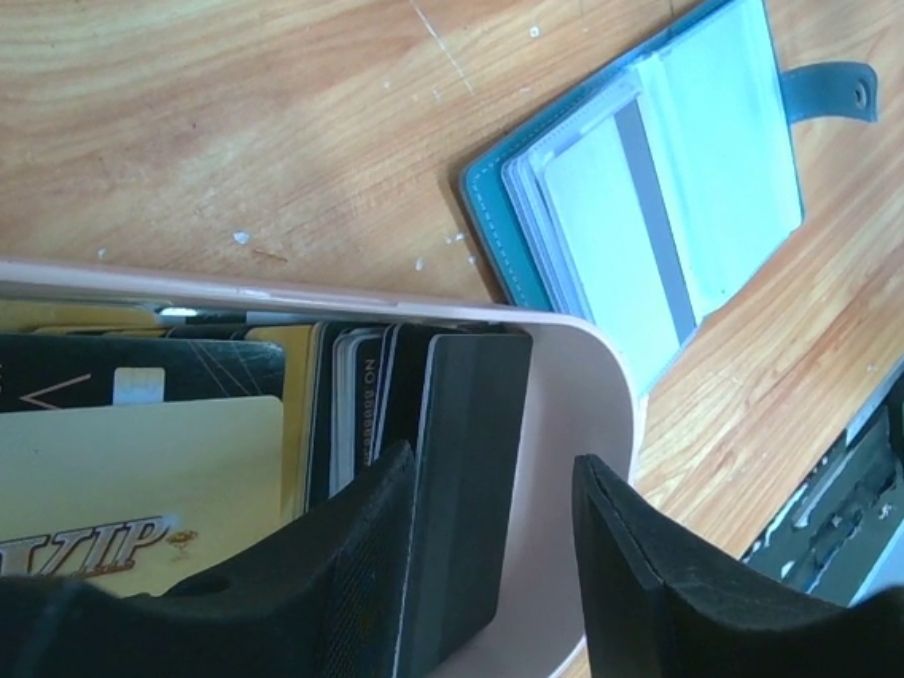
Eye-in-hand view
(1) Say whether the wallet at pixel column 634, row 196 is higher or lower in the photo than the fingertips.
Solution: Higher.
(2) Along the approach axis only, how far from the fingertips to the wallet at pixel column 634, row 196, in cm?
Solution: 9.9 cm.
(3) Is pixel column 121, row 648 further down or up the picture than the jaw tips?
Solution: Down.
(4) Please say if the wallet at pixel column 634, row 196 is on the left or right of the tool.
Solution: Right.
